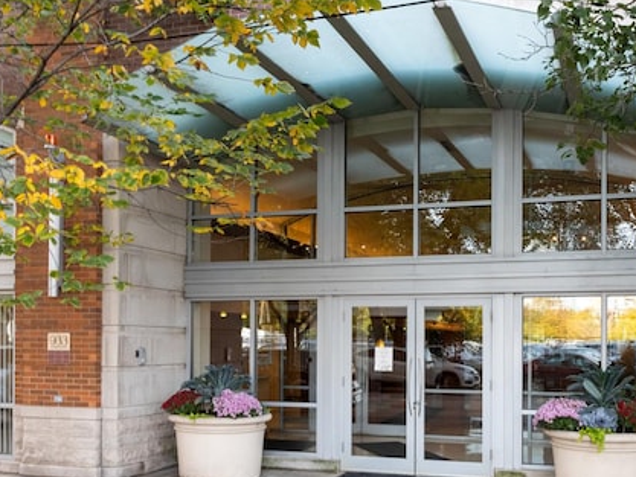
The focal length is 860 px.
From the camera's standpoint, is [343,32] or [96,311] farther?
[96,311]

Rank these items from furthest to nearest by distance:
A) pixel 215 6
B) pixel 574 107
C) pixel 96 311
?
pixel 96 311
pixel 215 6
pixel 574 107

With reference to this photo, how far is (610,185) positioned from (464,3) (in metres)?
3.28

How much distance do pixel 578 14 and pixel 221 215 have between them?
27.0 feet

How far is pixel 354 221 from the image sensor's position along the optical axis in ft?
37.4

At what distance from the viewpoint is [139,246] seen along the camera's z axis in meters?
11.2

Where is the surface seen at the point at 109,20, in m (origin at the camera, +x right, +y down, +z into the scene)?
(-2.61, -2.74, 10.93)

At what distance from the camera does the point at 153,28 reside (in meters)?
8.57

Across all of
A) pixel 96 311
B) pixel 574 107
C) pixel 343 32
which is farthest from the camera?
pixel 96 311

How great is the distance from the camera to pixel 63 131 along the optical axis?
11.1 m

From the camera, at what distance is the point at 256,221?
1076 cm

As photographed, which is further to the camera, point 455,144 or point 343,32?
point 455,144

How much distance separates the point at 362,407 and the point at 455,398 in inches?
48.8

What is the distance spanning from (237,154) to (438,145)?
3223 millimetres

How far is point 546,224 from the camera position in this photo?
10.4 meters

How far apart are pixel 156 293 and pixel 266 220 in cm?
175

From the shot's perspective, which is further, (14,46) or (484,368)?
(484,368)

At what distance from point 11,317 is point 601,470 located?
311 inches

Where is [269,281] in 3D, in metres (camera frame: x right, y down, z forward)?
(-0.65, 0.57, 11.60)

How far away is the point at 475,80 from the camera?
958 centimetres

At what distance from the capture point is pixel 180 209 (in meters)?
12.2

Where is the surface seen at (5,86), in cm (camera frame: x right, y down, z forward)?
(-407, -199, 1149)

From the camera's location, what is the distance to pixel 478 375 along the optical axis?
1043 centimetres
